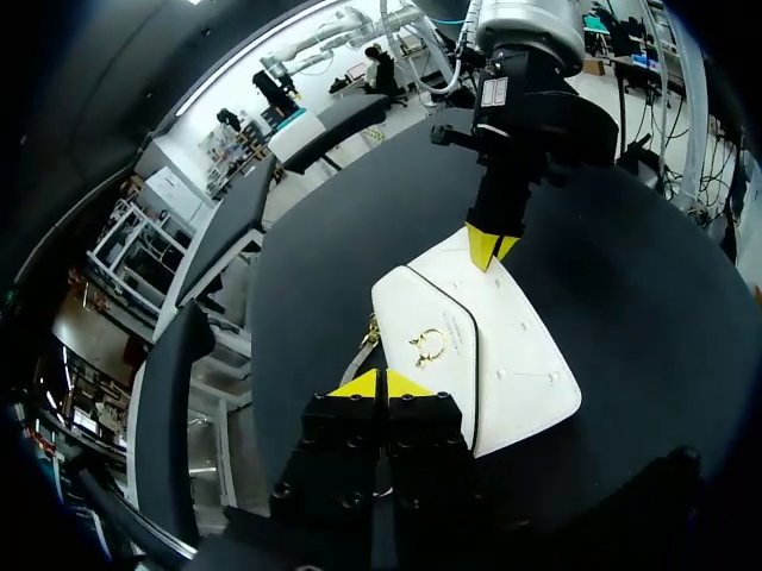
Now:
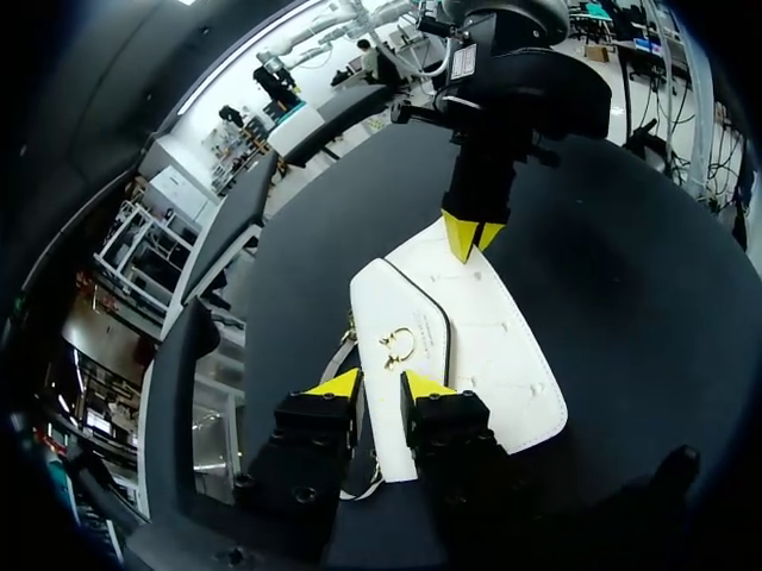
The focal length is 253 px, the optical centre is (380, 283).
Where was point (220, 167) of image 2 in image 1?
[216, 170]
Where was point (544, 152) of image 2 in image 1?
[555, 175]
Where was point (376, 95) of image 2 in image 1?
[378, 105]
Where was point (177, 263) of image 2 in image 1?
[170, 265]
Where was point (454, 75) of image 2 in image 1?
[484, 103]
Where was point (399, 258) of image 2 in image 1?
[422, 266]
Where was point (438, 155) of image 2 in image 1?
[447, 169]
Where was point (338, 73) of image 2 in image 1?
[336, 80]
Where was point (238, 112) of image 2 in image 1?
[236, 116]
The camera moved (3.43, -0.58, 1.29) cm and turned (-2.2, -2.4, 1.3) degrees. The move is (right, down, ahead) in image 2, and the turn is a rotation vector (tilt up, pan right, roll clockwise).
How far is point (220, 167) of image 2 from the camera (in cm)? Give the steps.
In image 1: (216, 170)
Lens distortion: too large to triangulate
Depth by eye ≈ 432.7 cm
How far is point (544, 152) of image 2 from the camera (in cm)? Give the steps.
In image 1: (555, 175)
Lens distortion: too large to triangulate
Depth by eye ≈ 15.6 cm
